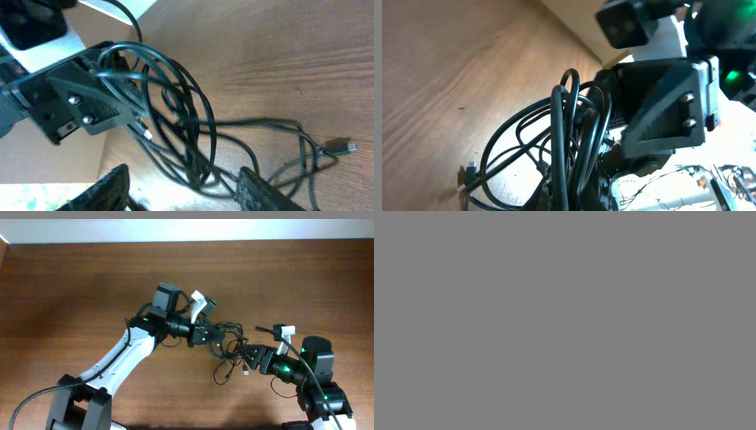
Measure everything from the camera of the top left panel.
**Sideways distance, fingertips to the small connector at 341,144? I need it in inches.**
6.7 inches to the right

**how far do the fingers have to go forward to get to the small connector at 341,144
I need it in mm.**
roughly 99 millimeters

